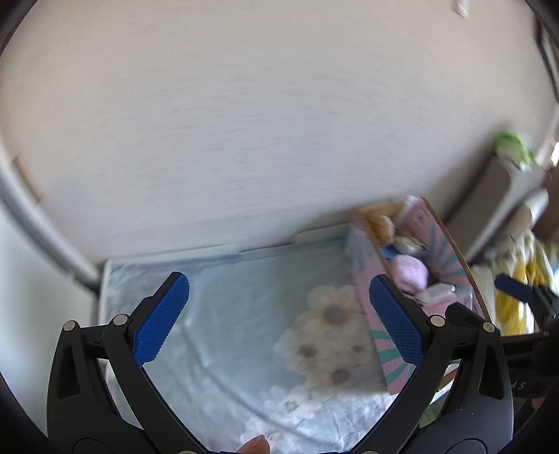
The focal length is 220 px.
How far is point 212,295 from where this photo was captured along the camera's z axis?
36.0 cm

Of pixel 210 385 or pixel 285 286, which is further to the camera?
pixel 285 286

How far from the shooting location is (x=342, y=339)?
32.6 cm

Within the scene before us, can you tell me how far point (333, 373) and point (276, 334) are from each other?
120 mm

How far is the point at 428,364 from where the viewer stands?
4.7 cm

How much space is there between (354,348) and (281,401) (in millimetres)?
153

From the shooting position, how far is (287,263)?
1.337 ft

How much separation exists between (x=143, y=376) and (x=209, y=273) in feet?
1.153

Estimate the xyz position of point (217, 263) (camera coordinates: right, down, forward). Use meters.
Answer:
(-0.115, 0.060, 0.396)

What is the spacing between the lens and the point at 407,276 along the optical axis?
0.987 ft

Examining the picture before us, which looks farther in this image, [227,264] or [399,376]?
[227,264]

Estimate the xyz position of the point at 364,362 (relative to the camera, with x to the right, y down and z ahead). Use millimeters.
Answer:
(149, 226, 299)

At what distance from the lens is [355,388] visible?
0.886 feet

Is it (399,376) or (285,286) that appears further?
(285,286)

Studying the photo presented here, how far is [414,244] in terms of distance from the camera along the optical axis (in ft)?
1.193

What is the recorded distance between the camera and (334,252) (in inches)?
16.71

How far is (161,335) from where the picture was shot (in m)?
0.077

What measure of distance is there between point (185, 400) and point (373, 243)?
398 millimetres

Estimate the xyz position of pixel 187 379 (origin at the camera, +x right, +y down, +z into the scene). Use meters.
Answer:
(-0.148, 0.242, 0.267)

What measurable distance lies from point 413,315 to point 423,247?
0.368 meters

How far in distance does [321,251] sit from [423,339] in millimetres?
367
